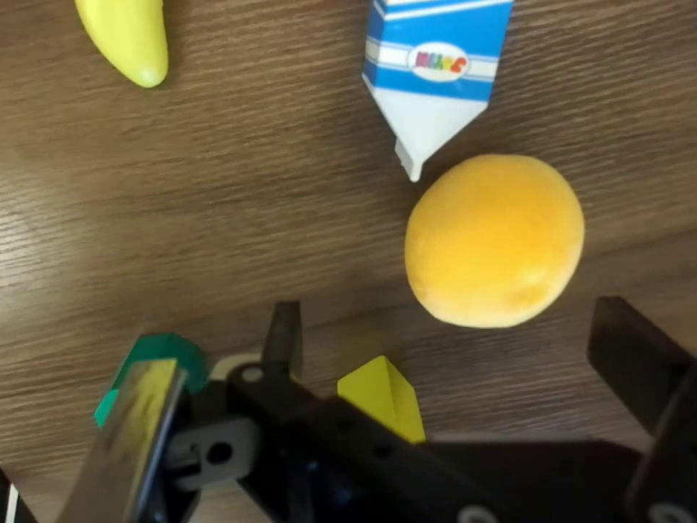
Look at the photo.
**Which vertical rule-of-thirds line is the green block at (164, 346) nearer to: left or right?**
left

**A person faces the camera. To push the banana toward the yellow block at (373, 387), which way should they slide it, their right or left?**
left

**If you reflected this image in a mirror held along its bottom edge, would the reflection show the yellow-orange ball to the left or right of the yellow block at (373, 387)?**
right

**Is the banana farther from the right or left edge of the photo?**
right

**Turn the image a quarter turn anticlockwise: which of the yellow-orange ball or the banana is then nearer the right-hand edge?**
the yellow-orange ball

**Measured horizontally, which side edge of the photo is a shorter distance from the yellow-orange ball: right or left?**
right

